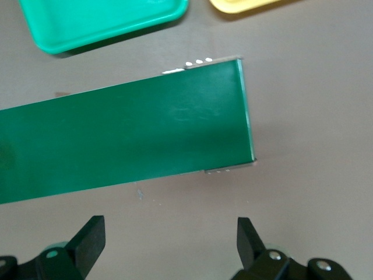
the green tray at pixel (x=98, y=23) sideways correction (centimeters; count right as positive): -13.4
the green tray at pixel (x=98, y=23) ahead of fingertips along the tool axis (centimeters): 23.4
